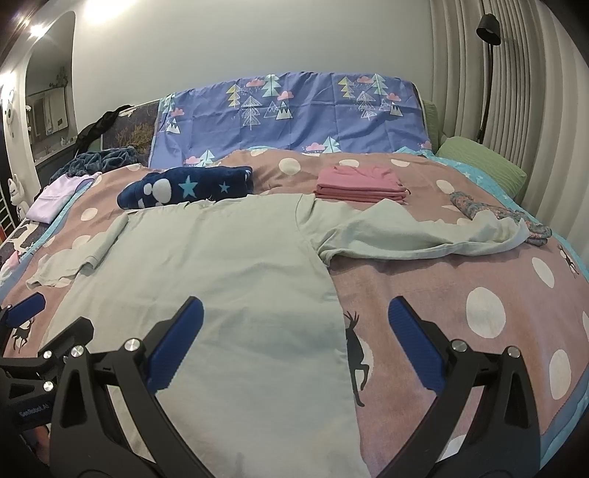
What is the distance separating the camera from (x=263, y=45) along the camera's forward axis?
0.955 metres

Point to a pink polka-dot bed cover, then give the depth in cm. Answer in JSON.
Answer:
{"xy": [423, 294], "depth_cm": 23.1}

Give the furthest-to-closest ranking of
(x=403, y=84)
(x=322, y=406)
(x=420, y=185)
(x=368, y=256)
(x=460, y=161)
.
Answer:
(x=403, y=84)
(x=460, y=161)
(x=420, y=185)
(x=368, y=256)
(x=322, y=406)

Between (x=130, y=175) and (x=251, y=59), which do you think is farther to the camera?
(x=251, y=59)

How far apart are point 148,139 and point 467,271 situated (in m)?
1.420

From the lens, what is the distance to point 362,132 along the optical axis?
1015mm

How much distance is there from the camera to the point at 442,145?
110.1 centimetres

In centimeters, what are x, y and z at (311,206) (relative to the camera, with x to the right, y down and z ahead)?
(2.9, -5.0, 41.5)

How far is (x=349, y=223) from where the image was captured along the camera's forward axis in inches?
12.93

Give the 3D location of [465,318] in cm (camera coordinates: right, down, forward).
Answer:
(19.6, 9.8, 19.3)

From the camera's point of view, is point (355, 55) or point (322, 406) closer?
point (322, 406)

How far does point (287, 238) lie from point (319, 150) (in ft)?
2.550

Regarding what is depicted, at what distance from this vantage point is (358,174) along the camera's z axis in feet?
2.036

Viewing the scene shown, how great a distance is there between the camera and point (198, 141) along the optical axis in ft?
3.322

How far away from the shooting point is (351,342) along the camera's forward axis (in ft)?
0.708

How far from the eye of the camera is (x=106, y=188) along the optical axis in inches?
23.40

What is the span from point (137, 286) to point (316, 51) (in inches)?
55.00

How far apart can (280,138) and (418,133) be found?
2.402 ft
